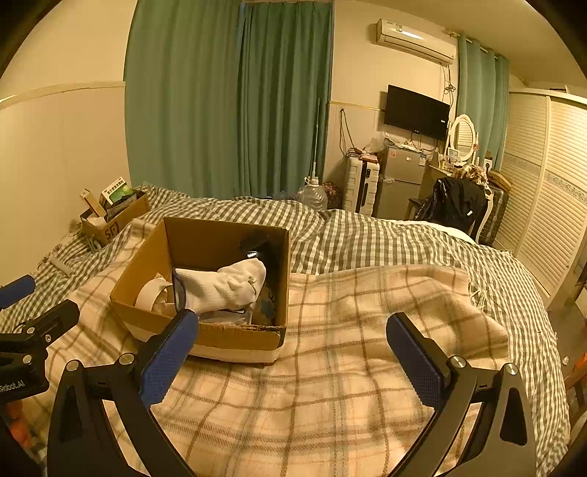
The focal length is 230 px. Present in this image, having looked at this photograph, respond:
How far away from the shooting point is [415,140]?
6.354 feet

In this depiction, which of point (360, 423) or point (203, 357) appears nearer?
point (360, 423)

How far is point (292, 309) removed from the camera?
359 millimetres

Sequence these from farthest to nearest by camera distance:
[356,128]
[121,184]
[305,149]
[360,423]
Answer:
[305,149], [356,128], [121,184], [360,423]

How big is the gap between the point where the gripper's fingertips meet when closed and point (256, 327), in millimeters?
106

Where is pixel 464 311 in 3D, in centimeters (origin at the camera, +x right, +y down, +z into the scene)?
(24.0, 9.2, 24.1)

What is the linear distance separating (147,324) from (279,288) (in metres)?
0.190

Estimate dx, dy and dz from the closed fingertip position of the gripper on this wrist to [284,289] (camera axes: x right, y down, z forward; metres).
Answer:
(-0.013, 0.018, 0.151)

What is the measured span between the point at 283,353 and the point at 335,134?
7.387ft

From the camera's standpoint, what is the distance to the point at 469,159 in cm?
182.3

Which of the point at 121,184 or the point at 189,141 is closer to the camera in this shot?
the point at 121,184

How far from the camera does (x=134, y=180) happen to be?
0.873 meters

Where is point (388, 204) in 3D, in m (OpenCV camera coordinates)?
(0.887, -0.388, 1.952)

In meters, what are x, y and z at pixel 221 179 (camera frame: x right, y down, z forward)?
(-0.666, -0.618, 1.965)

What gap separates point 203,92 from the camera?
4.175ft

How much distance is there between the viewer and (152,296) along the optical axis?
246mm

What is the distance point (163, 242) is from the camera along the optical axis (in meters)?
0.345

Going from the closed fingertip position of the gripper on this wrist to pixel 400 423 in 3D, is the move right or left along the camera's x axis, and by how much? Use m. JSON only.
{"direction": "right", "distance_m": 0.102}

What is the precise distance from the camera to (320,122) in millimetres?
2064

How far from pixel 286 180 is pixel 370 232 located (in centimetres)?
204.1

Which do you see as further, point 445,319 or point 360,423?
point 445,319

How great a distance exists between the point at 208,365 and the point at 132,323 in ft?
0.373

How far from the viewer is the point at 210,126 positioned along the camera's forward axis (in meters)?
1.540

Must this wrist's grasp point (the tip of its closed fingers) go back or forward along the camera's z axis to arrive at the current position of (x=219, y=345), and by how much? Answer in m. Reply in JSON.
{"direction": "forward", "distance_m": 0.101}

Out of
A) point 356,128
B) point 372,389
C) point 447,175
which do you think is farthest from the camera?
point 356,128

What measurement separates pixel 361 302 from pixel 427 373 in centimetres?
28.5

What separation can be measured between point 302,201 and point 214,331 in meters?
1.624
